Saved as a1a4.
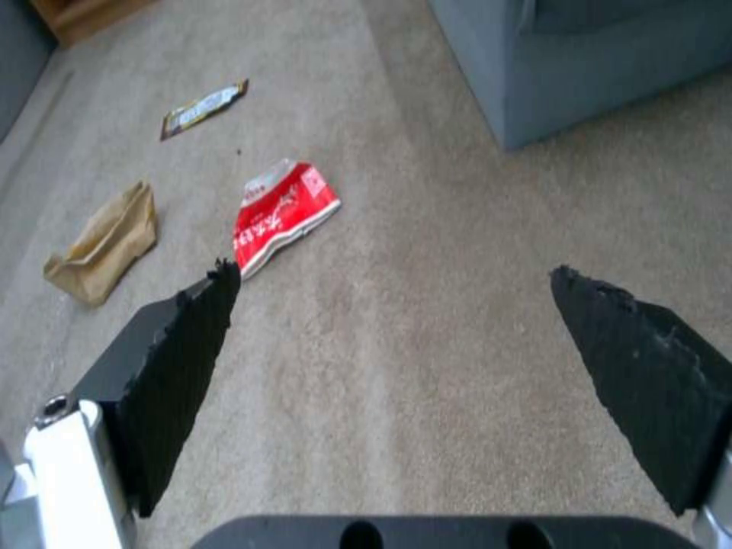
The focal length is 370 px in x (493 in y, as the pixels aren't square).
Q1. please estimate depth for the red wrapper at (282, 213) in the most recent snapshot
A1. 55.8 centimetres.

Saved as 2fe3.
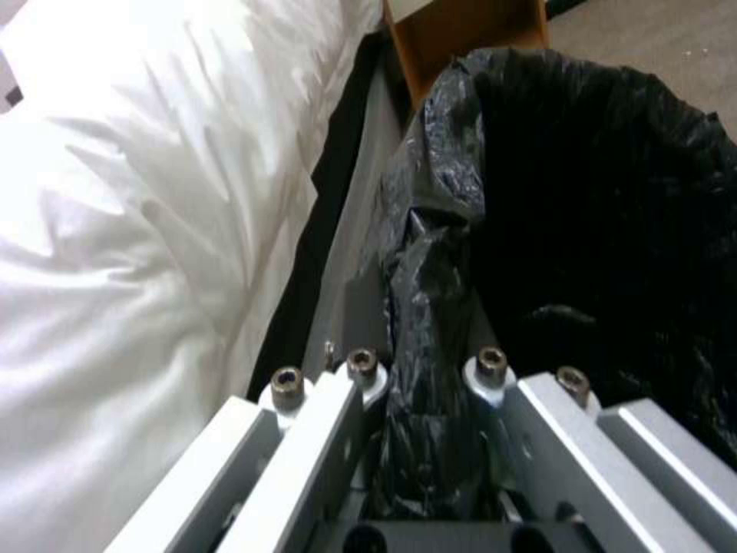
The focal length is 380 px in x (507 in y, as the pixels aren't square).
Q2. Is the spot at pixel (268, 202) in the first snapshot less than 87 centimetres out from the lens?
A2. Yes.

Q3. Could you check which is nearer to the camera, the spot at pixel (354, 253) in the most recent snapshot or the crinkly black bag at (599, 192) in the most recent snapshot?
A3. The crinkly black bag at (599, 192) in the most recent snapshot.

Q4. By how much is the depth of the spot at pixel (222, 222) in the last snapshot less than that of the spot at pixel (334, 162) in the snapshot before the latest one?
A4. 23.0 centimetres.

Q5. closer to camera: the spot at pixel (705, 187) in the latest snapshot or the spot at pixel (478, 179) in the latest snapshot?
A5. The spot at pixel (478, 179) in the latest snapshot.

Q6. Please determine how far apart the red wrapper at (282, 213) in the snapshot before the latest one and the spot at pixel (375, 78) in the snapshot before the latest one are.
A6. 28.3 centimetres.

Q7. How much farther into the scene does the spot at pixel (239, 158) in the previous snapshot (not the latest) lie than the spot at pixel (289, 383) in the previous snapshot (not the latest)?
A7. 25.7 centimetres.

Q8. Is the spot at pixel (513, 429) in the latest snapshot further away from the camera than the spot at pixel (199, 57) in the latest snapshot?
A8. No.

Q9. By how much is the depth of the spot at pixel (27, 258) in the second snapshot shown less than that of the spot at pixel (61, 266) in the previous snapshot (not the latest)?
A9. 34.2 centimetres.

